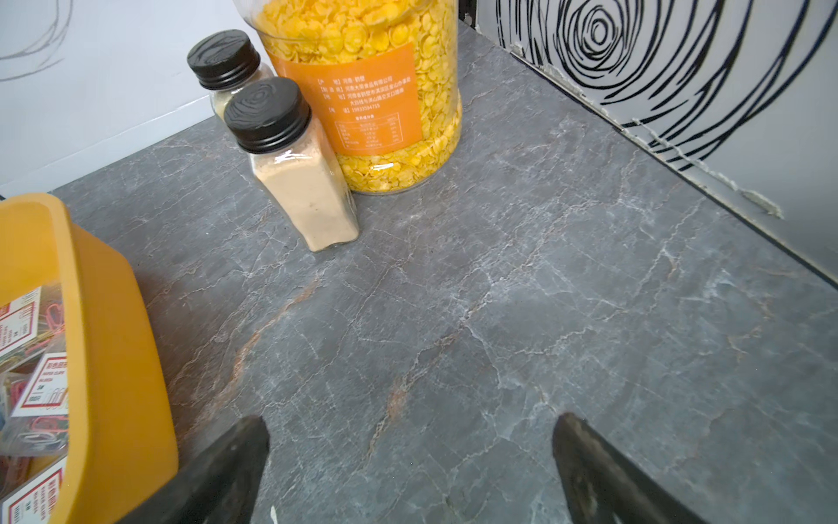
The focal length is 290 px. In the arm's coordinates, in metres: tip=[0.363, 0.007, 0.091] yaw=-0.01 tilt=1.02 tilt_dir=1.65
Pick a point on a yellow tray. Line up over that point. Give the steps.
Yellow tray: pixel (123, 446)
Going straight down, the gripper lands at: (432, 439)
Error right in the image: about -0.142 m
Error up in the image: about -0.005 m
Image right, in the arm's axes = (cos(yaw), sin(yaw)) = (cos(-0.01), sin(-0.01)) = (1.000, -0.010)
Image up, in the arm's axes = (-sin(yaw), cos(yaw)) = (0.010, 1.000)
Move = error right * image right + error up * image up = -0.142 * (1.000, -0.010) + (-0.005) * (0.010, 1.000) = (-0.142, -0.004) m
Target = tip + move = (0.363, 0.007) + (-0.142, -0.004) = (0.221, 0.003) m
Distance to move = sqrt((-0.142)^2 + (-0.004)^2) = 0.142 m
Already lined up (within 0.02 m)? 0.142 >= 0.02, so no
